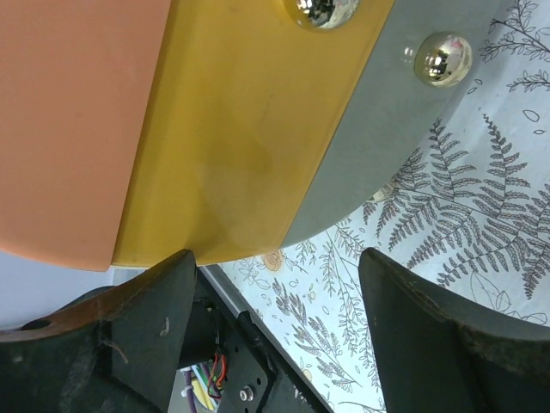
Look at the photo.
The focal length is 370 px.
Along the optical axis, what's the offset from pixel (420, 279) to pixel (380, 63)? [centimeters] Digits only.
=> 2.9
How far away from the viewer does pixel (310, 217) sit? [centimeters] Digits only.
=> 16.7
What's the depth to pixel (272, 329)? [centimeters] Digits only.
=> 33.3
